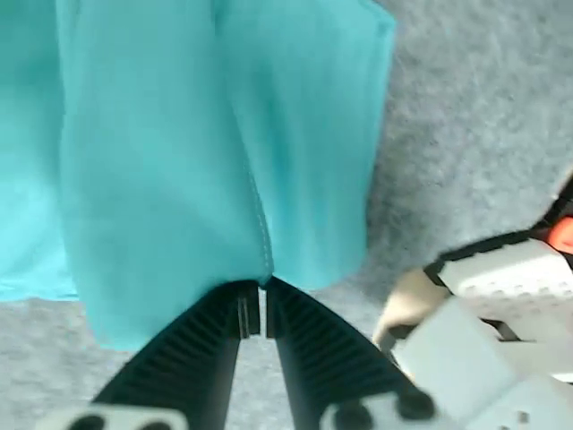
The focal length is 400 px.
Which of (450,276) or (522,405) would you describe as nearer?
(522,405)

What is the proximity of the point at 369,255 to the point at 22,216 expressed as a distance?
0.482 feet

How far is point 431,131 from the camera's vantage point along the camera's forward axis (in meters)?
0.168

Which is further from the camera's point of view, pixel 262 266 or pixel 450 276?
pixel 450 276

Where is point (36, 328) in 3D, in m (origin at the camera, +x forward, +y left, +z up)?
(0.183, 0.112, -0.051)

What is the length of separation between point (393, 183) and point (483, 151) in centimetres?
4.2

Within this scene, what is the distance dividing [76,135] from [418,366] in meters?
0.172

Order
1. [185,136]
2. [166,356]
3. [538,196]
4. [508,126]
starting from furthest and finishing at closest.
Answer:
[538,196] > [508,126] > [185,136] > [166,356]

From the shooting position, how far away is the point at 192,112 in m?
0.120

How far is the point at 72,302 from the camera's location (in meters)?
0.180

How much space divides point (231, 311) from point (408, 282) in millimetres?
126

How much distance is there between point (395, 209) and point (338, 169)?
0.035m

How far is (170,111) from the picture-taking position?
12.0 cm

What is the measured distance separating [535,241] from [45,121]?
22.8 centimetres

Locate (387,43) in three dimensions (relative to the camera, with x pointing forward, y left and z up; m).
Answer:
(0.148, -0.037, 0.063)

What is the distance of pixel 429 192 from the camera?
0.182m

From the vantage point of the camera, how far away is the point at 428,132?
16.8 cm

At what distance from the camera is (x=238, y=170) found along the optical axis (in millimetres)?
125

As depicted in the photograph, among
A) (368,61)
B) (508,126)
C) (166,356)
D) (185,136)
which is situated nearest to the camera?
(166,356)

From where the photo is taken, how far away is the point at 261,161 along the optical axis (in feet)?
0.530

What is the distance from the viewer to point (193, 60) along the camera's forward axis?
11.8cm

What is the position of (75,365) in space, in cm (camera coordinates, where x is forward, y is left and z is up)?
(19.8, 10.2, -7.3)

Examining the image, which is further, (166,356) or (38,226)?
(38,226)
